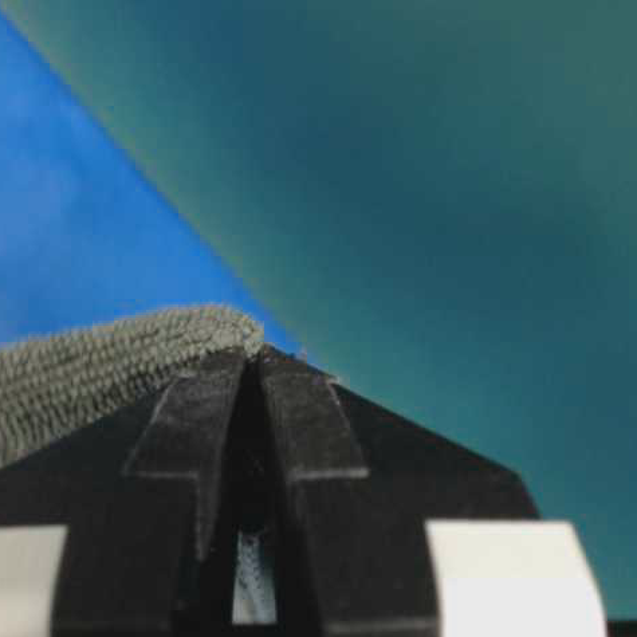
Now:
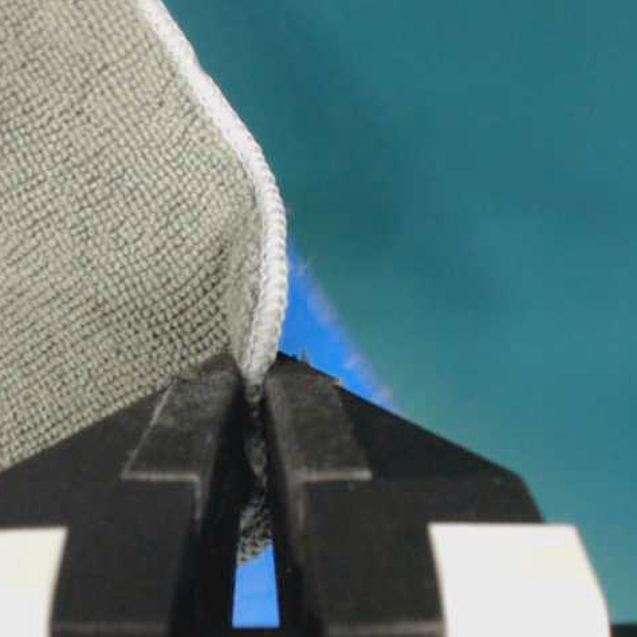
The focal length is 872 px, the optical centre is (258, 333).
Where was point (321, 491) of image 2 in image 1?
on the gripper
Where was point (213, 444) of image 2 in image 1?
on the gripper
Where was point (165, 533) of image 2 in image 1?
on the gripper
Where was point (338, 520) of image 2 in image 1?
on the gripper
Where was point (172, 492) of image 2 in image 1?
on the gripper
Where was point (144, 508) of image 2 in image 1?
on the gripper
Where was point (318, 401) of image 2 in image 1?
on the gripper
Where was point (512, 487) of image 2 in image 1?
on the gripper
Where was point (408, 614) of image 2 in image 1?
on the gripper
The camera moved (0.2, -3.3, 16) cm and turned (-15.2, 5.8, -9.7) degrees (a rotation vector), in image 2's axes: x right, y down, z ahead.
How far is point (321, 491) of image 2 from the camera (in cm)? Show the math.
Match in image 1: it moves with the camera, so can't triangulate
Depth ≈ 8.6 cm
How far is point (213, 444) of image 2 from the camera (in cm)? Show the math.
Match in image 1: it moves with the camera, so can't triangulate
Depth ≈ 10.5 cm
